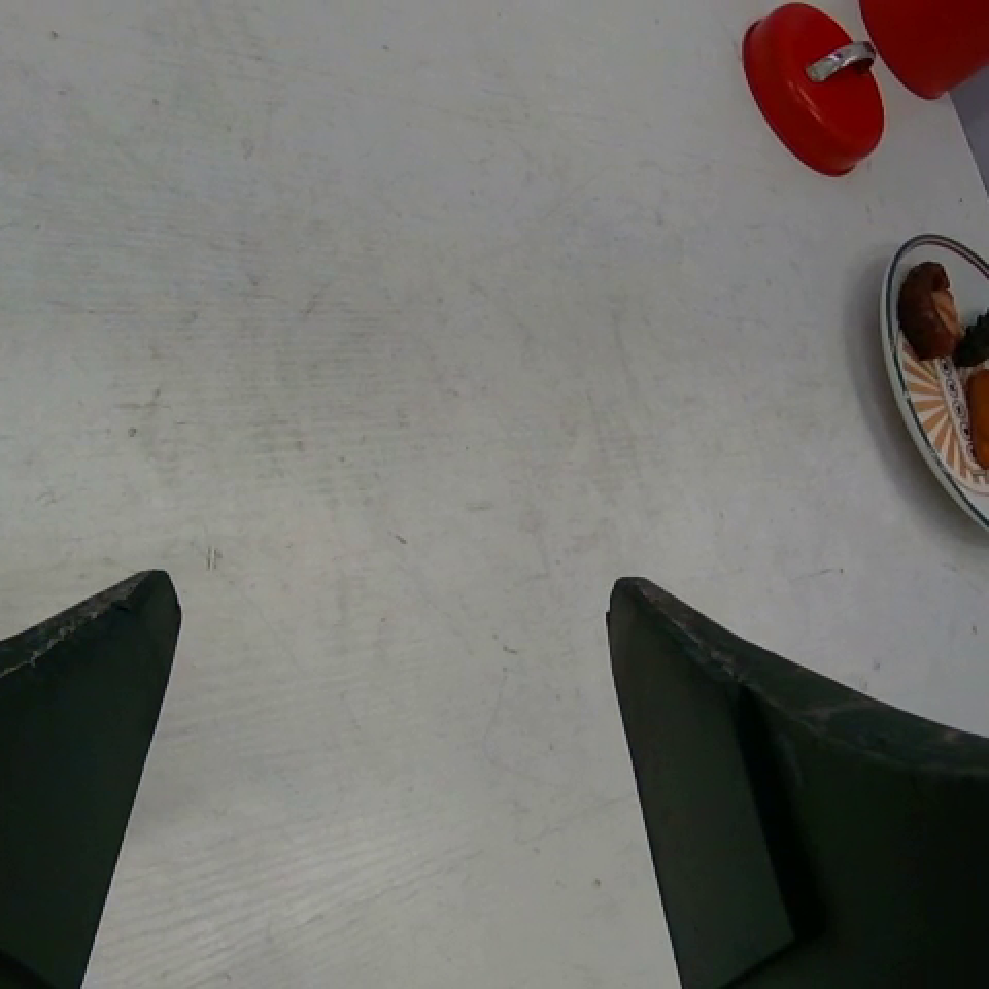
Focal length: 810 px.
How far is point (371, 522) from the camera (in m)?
0.277
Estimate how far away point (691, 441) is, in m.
0.370
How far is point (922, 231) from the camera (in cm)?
54.5
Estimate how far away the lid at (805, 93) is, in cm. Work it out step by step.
True span ≈ 7.5 cm
Opposite edges: (771, 124), (865, 41)
Apparent span = √((865 - 771)² + (124 - 41)²) = 125 px
Distance = focal length · true span / apparent span = 810 · 7.5 / 125 = 48.6 cm
